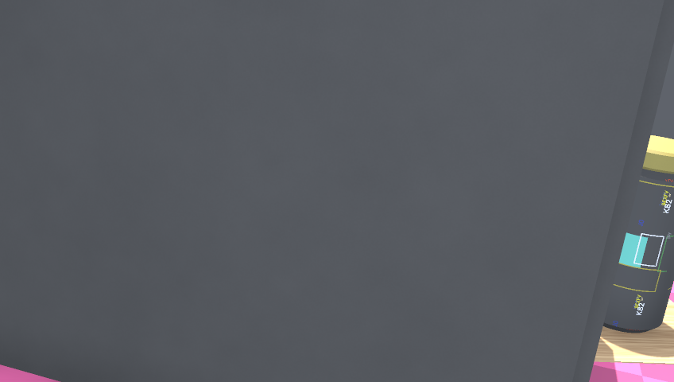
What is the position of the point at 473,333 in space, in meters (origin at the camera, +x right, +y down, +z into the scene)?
(0.065, 0.068, 0.342)

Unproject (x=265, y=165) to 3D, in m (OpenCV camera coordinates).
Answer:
(-0.035, -0.013, 0.348)

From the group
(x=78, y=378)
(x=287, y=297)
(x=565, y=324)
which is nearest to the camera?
(x=565, y=324)

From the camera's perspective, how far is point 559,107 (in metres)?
0.30

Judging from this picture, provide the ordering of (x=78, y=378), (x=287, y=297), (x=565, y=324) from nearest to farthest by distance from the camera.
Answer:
(x=565, y=324) → (x=287, y=297) → (x=78, y=378)

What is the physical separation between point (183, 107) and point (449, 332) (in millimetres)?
169

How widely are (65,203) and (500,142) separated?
0.761 feet

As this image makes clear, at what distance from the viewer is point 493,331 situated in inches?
13.35

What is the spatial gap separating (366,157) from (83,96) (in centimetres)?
15.0

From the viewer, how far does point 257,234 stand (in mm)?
360

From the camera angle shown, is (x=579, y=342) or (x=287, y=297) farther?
(x=287, y=297)

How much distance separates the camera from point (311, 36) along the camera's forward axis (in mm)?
324

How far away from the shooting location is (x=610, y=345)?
53.9 cm

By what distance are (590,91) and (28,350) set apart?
1.123 feet

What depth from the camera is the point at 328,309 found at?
0.36 metres

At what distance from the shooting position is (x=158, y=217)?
1.225ft

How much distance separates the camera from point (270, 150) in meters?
0.34

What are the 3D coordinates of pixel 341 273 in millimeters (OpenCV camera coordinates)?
(2, 40, 353)

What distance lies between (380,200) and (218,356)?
5.09 inches

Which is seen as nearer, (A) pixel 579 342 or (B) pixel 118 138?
(A) pixel 579 342

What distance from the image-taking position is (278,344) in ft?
1.23

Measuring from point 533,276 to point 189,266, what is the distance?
17.4 centimetres
